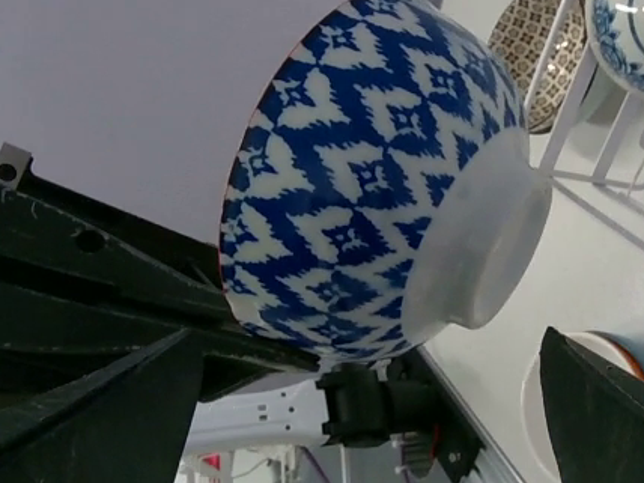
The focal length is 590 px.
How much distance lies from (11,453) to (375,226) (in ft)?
0.283

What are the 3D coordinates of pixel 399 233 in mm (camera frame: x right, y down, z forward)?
(19, -2, 142)

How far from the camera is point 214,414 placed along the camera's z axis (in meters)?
0.596

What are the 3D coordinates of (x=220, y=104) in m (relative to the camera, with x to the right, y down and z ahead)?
(-0.124, -0.170, 0.763)

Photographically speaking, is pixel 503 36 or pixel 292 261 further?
pixel 503 36

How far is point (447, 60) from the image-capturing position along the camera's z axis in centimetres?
14.8

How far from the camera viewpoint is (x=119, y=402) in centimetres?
10.9

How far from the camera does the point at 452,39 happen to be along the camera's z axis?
155 millimetres

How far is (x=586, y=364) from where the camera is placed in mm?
110

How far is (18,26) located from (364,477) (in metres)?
0.714

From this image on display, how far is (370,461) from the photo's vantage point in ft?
2.770

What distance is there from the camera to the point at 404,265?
14.6 cm

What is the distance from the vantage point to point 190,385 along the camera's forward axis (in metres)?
0.144

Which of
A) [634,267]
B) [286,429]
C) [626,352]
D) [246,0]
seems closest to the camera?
[626,352]

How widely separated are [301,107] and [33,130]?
0.669 metres

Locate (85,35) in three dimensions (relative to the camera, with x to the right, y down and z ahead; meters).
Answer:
(-0.257, -0.225, 0.688)

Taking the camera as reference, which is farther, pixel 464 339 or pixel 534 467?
pixel 464 339

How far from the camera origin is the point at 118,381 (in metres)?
0.110

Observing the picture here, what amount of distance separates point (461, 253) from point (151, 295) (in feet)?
0.319

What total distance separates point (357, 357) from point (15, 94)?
0.655m

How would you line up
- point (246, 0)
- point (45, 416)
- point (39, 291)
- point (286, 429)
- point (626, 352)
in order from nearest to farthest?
point (45, 416), point (39, 291), point (626, 352), point (286, 429), point (246, 0)

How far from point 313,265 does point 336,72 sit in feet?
0.150

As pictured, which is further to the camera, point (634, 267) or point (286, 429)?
point (286, 429)
